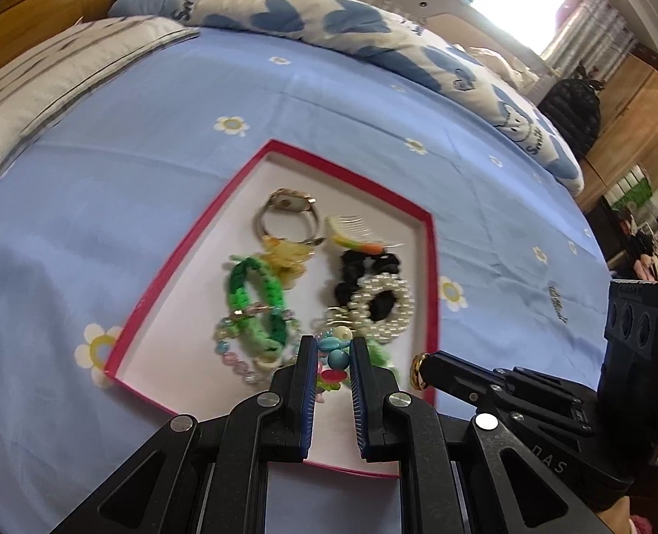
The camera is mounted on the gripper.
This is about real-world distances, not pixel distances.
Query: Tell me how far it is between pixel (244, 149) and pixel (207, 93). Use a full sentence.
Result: The Euclidean distance from pixel (244, 149) to pixel (207, 93) measures 16.0 cm.
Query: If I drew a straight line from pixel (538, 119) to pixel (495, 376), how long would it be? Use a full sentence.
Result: The distance separating pixel (538, 119) and pixel (495, 376) is roughly 127.8 cm.
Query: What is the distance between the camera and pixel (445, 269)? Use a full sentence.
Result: Along the camera's viewing axis, pixel (445, 269) is 31.9 cm out.
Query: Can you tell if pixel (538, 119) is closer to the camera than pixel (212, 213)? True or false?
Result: false
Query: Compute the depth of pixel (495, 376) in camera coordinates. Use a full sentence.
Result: The distance from the camera to pixel (495, 376) is 13.8 cm.
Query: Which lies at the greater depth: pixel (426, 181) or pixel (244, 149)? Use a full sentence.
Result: Looking at pixel (426, 181) and pixel (244, 149), the one further back is pixel (426, 181).
